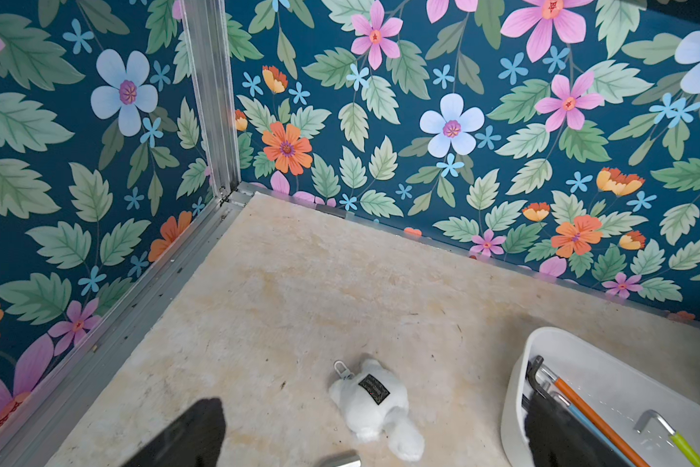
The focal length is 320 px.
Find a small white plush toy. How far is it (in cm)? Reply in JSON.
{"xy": [369, 394], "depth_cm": 32.6}
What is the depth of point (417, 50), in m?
0.417
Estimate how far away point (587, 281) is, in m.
0.573
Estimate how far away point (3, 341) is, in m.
0.307
